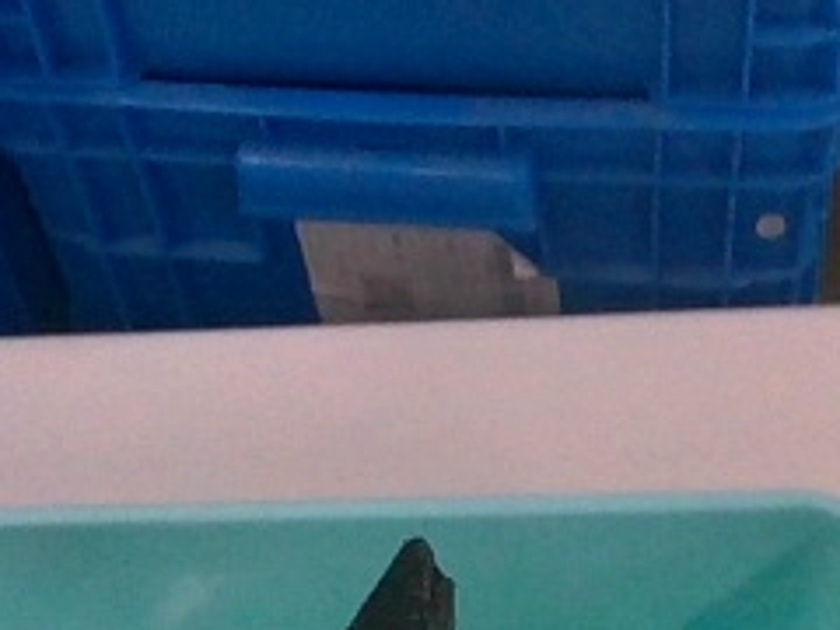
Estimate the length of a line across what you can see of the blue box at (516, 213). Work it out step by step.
Physical span ≈ 29.4 cm
Edge pixels: (37, 204), (828, 220)
Apparent span = √((828 - 37)² + (220 - 204)²) = 791 px
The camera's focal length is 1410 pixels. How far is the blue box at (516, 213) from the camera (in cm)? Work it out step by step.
Depth = focal length · physical span / apparent span = 1410 · 29.4 / 791 = 52.4 cm
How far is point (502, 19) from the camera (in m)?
0.456
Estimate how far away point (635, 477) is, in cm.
41.8
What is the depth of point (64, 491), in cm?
42.4
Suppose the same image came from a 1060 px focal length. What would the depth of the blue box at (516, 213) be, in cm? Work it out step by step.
Depth = focal length · physical span / apparent span = 1060 · 29.4 / 791 = 39.4 cm
